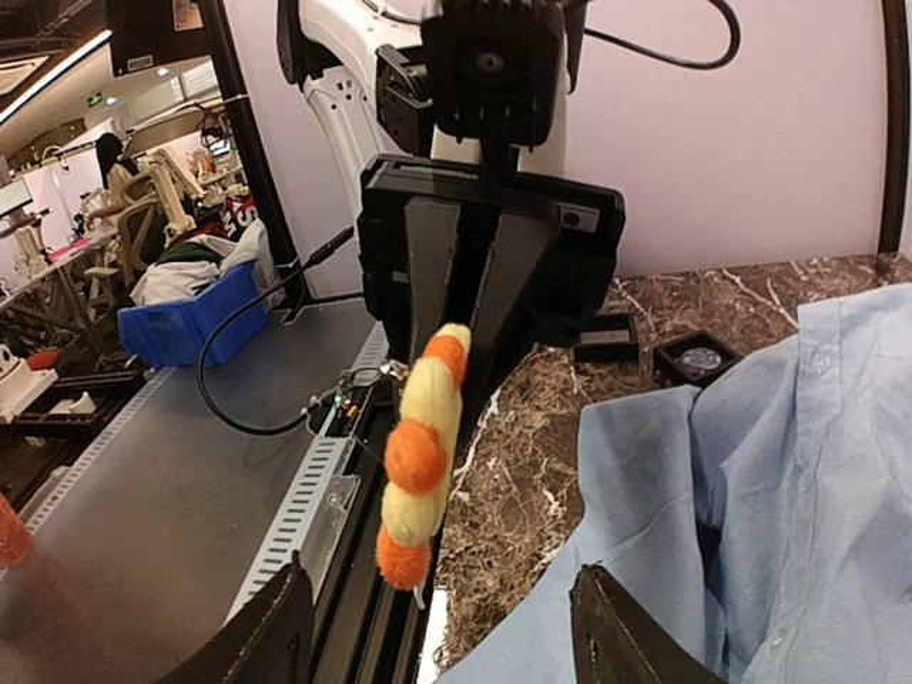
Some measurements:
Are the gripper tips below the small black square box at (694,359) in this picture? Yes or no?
yes
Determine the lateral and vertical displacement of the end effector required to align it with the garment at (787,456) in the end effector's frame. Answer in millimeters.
right by 196, then down by 69
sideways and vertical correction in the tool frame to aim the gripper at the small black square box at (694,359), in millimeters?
right by 246, then down by 116
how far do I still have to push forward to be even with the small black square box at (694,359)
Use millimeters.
327
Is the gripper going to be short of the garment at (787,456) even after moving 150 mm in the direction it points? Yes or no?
no
